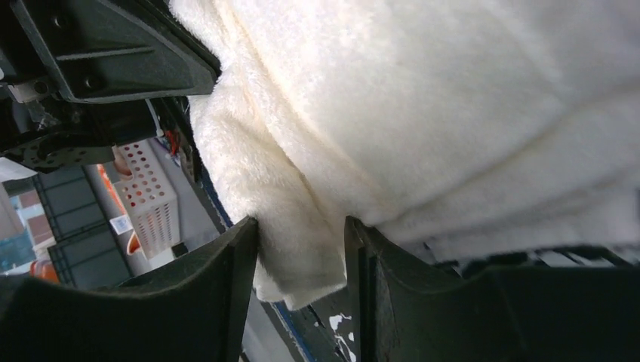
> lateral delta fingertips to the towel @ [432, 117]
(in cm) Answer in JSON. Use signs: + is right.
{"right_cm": 3.9}
